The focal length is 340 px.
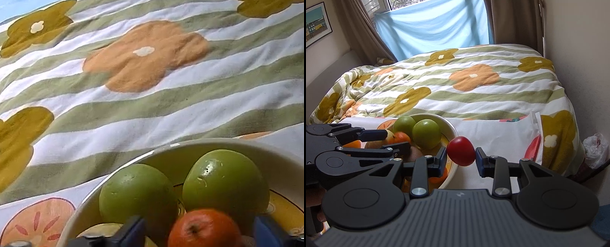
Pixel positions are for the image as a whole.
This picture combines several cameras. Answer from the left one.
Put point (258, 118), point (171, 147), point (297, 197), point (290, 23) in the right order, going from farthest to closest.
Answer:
1. point (290, 23)
2. point (258, 118)
3. point (171, 147)
4. point (297, 197)

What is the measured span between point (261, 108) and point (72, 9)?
2.455 feet

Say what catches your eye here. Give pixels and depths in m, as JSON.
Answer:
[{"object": "small orange", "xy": [204, 242], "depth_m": 0.144}]

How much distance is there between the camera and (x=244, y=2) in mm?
858

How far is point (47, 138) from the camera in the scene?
616 millimetres

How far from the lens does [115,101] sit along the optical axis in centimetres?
66.7

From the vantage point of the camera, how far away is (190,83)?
26.04 inches

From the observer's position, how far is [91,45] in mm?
861

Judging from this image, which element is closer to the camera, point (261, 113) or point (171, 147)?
point (171, 147)

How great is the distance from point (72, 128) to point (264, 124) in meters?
0.35

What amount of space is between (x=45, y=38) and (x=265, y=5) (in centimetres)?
63.6

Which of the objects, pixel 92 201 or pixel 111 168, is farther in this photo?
pixel 111 168

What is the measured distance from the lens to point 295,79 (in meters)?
0.59

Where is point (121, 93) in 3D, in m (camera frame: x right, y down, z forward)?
(-0.061, -0.061, 0.680)

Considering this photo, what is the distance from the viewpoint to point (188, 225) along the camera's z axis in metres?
0.15

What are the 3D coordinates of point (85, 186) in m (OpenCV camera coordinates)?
(-0.060, 0.056, 0.296)

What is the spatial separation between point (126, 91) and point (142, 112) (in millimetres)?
81

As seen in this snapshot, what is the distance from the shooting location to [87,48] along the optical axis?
0.85 meters
